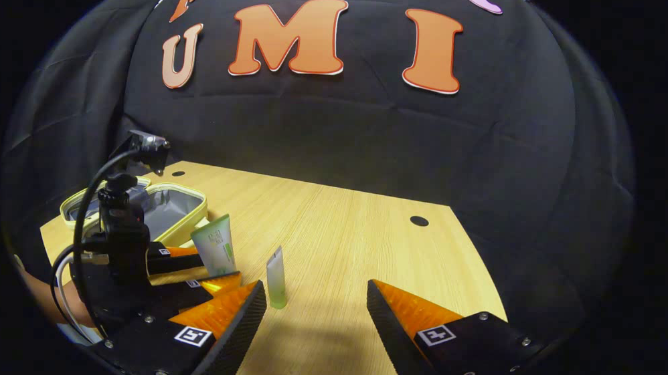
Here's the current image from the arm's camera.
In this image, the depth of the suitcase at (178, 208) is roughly 420 mm.
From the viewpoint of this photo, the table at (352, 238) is 456 mm away.
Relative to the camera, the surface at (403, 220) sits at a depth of 551 mm.
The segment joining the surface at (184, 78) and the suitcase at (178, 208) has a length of 560 mm.
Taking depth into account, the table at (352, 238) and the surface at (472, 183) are 432 mm apart.
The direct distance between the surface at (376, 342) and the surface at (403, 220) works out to 373 mm.
